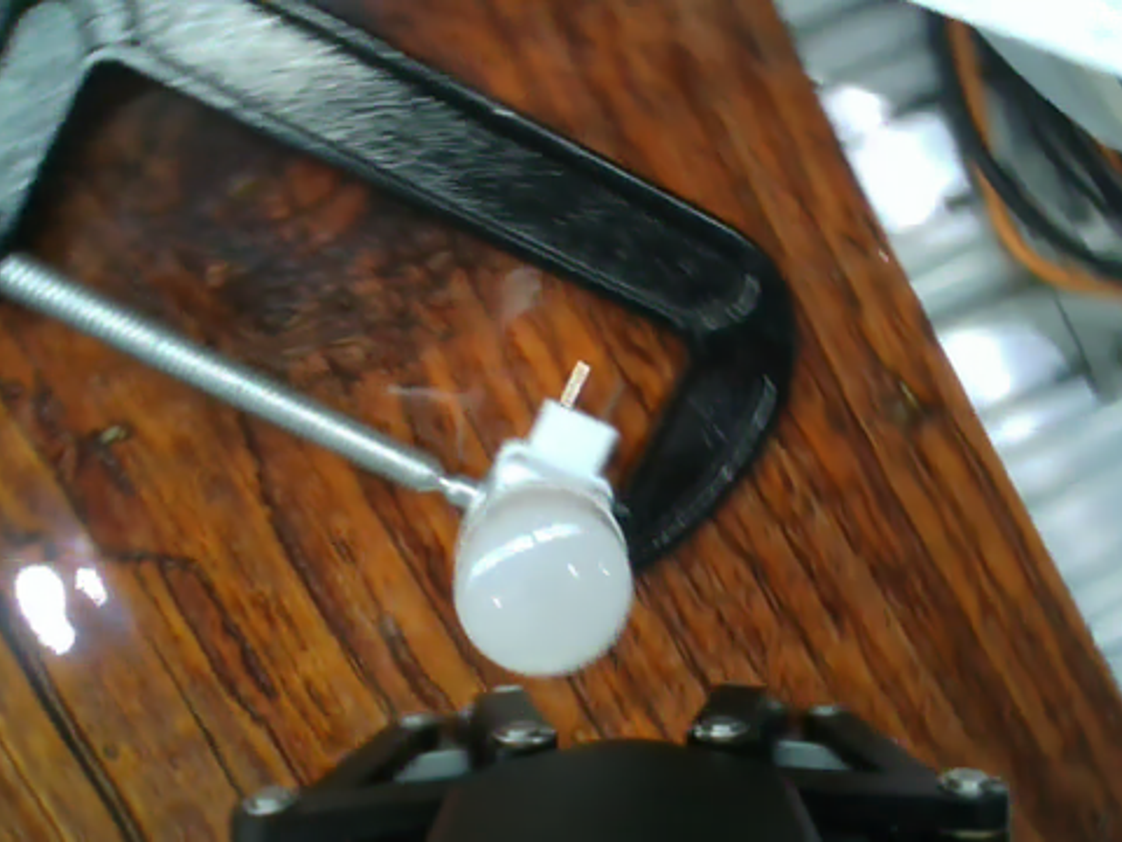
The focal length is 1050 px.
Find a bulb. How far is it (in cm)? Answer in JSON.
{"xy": [538, 560], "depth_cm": 28.6}
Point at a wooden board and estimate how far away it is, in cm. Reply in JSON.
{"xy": [192, 576], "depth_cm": 38.7}
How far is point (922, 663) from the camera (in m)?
0.414
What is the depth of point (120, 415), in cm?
37.8
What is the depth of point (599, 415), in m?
0.391
